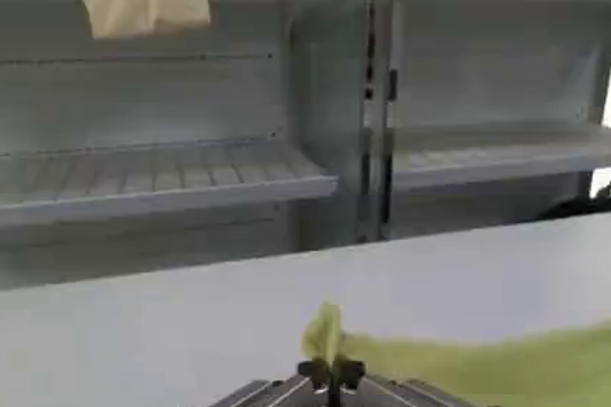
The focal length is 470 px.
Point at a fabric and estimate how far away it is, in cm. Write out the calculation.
Location: (114, 23)
Endpoints: (89, 14), (209, 14)
Span in the image = 209 − 89 = 120 px
Physical span ≈ 18.6 cm
Depth = focal length × physical span ÷ span in the image = 470 × 18.6 ÷ 120 = 72.8 cm
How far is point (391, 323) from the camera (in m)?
0.35
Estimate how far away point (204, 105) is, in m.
1.17
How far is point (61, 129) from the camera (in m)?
1.10
